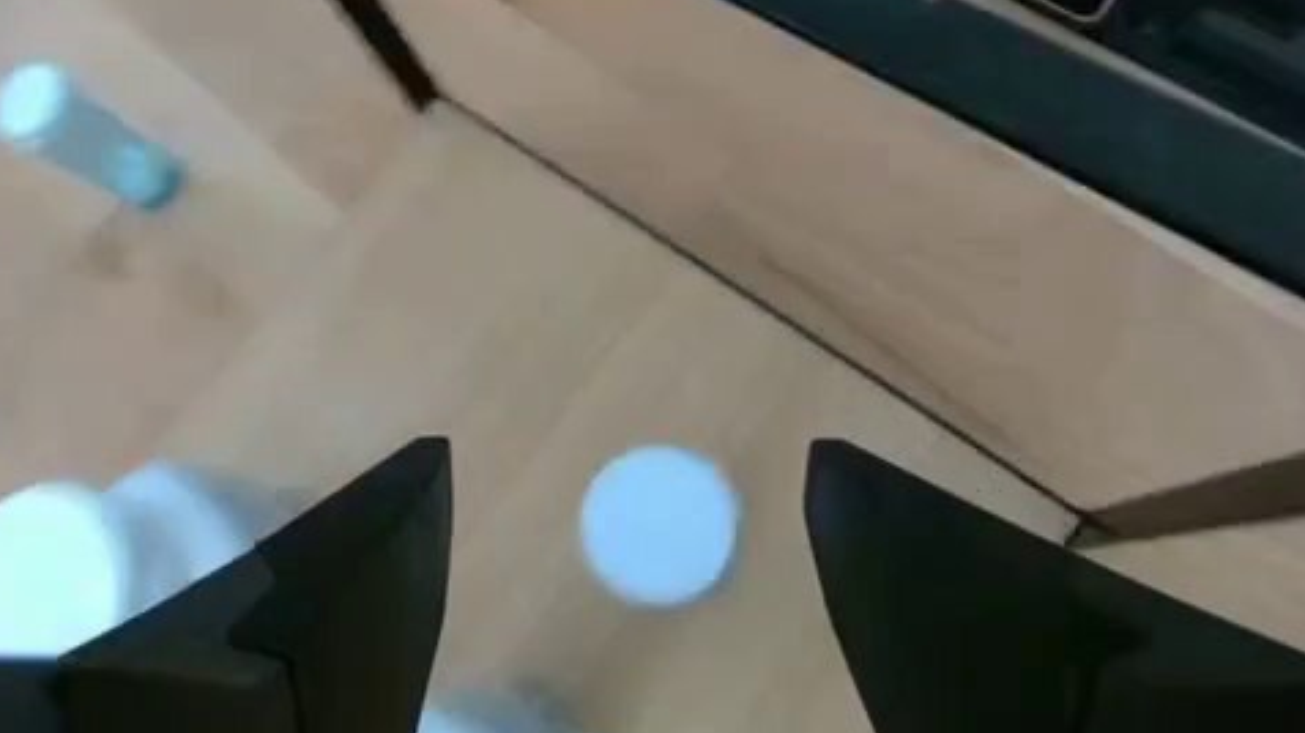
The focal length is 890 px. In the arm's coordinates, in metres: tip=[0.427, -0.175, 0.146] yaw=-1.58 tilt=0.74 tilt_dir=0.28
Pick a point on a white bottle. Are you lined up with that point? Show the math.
White bottle: pixel (75, 556)
Where the gripper would land if lowered straight down: (670, 536)
Offset right in the image ~ -0.100 m
Offset up in the image ~ -0.004 m
Image right, in the arm's axes = (cos(yaw), sin(yaw)) = (cos(-1.58), sin(-1.58)) = (-0.009, -1.000)
Image up, in the arm's axes = (-sin(yaw), cos(yaw)) = (1.000, -0.009)
Move = offset right * image right + offset up * image up = -0.100 * (-0.009, -1.000) + (-0.004) * (1.000, -0.009) = (-0.003, 0.100) m
Target = tip + move = (0.427, -0.175) + (-0.003, 0.100) = (0.424, -0.075) m
Distance to move = sqrt((-0.003)**2 + 0.100**2) = 0.100 m
Lined up (within 0.02 m)? 0.100 >= 0.02, so no
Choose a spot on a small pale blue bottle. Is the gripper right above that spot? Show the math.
Small pale blue bottle: pixel (56, 124)
Where the gripper would land if lowered straight down: (670, 536)
Offset right in the image ~ -0.192 m
Offset up in the image ~ 0.139 m
Image right, in the arm's axes = (cos(yaw), sin(yaw)) = (cos(-1.58), sin(-1.58)) = (-0.009, -1.000)
Image up, in the arm's axes = (-sin(yaw), cos(yaw)) = (1.000, -0.009)
Move = offset right * image right + offset up * image up = -0.192 * (-0.009, -1.000) + 0.139 * (1.000, -0.009) = (0.141, 0.191) m
Target = tip + move = (0.427, -0.175) + (0.141, 0.191) = (0.568, 0.016) m
Distance to move = sqrt(0.141**2 + 0.191**2) = 0.237 m
Lined up (within 0.02 m)? 0.237 >= 0.02, so no
